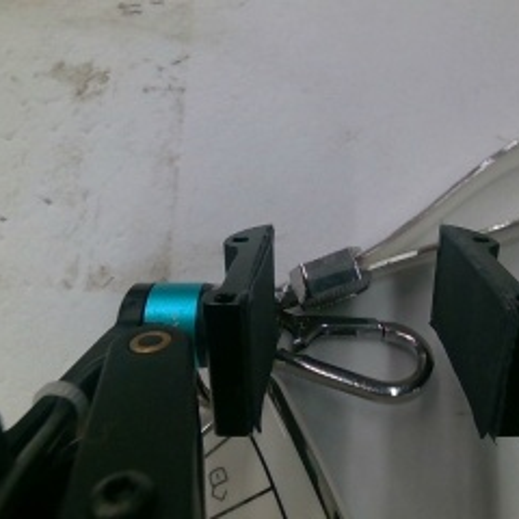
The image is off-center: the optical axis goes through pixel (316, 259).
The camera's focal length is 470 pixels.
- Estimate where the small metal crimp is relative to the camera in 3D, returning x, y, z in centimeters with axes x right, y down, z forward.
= (0.3, 0.5, 11.9)
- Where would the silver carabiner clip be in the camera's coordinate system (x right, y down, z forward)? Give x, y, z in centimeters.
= (1.0, 2.6, 11.8)
